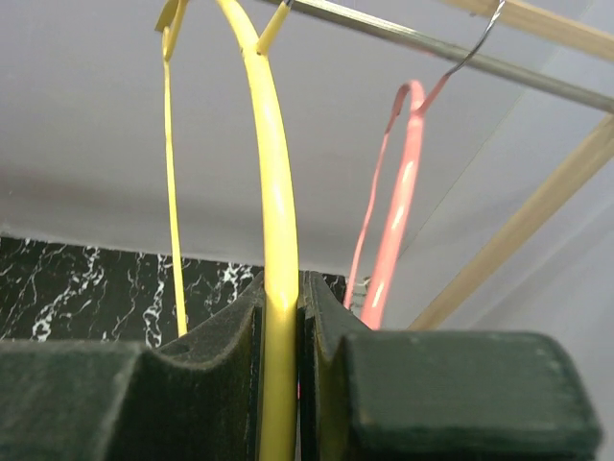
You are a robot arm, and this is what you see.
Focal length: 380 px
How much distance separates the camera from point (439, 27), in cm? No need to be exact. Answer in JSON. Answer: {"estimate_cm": 49}
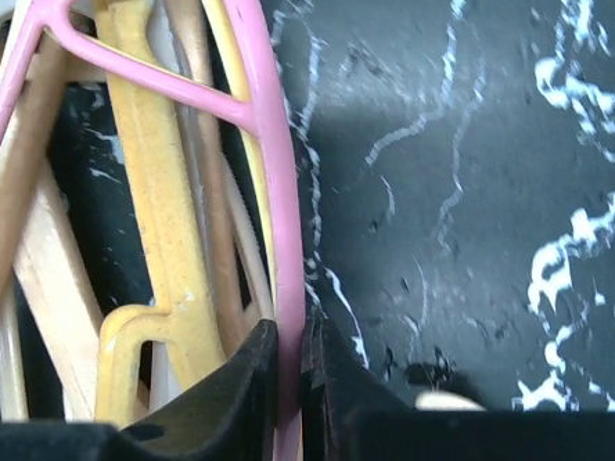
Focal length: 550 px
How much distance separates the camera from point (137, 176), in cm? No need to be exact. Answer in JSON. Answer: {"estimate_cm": 15}
